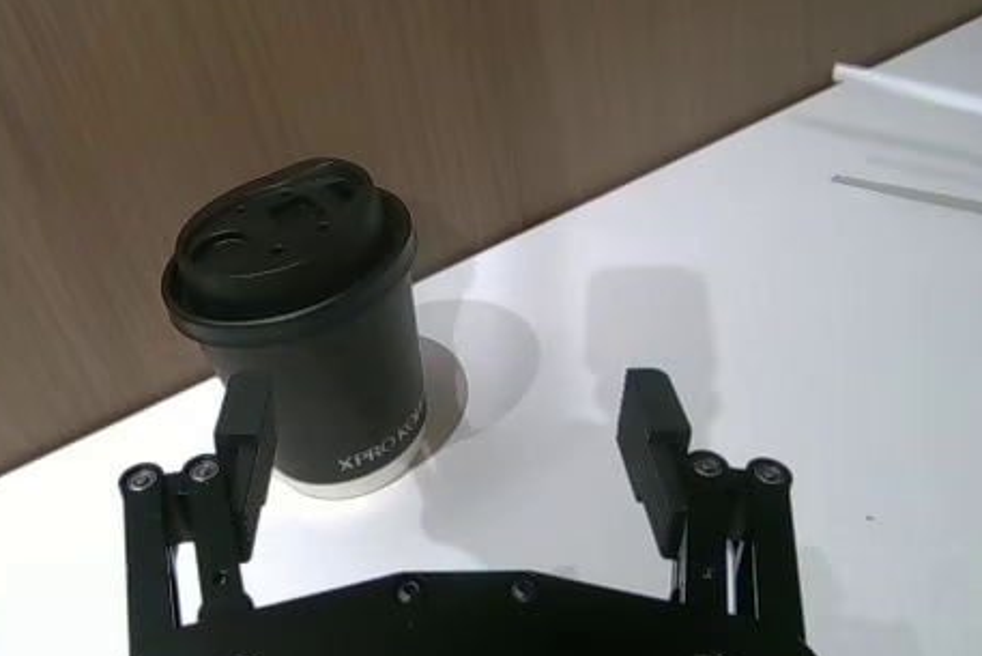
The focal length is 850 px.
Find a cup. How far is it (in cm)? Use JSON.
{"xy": [304, 328], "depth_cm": 26.1}
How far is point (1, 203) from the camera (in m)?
0.330
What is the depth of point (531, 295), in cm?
40.1
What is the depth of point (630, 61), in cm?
44.4
